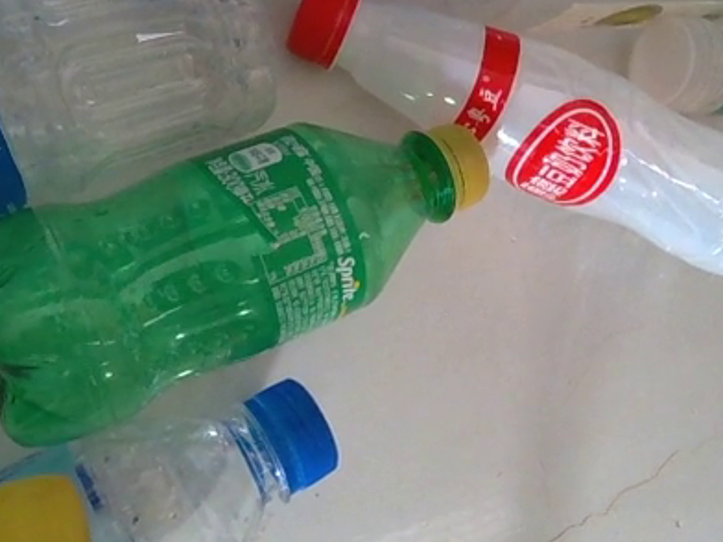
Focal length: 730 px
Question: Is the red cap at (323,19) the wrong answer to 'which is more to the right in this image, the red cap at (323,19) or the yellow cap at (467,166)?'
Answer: yes

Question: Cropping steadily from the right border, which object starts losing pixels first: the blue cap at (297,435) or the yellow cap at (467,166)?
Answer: the yellow cap

